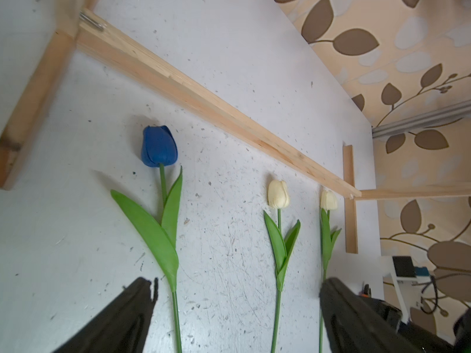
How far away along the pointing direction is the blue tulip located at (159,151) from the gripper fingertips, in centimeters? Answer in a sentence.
The fingertips would come level with the blue tulip located at (159,151) after a forward move of 12.4 centimeters.

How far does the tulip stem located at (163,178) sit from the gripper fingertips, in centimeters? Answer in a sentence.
The tulip stem located at (163,178) is located 14.8 centimeters from the end effector's fingertips.

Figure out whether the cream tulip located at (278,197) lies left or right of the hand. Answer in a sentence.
Measured against the claw, the cream tulip located at (278,197) lies right.

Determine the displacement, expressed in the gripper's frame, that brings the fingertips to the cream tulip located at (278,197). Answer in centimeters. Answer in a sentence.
In the end effector's own frame, reaching the cream tulip located at (278,197) takes a move of 6.4 centimeters to the right, 8.0 centimeters down and 19.9 centimeters forward.

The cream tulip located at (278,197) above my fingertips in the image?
Yes.

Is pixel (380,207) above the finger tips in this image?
Yes.

